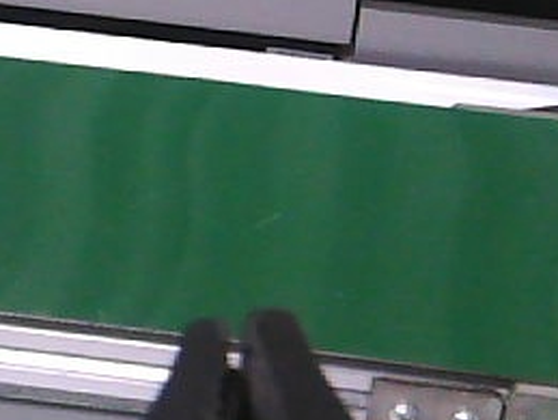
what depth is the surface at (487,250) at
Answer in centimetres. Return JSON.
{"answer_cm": 32.7}
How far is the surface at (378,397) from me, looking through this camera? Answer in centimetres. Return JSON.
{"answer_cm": 28.2}
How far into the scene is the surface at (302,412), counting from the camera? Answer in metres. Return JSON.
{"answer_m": 0.092}
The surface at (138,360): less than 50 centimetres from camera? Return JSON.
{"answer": true}
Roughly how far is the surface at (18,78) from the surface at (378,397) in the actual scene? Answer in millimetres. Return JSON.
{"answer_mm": 186}
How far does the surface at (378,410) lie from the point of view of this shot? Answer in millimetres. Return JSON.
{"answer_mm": 283}
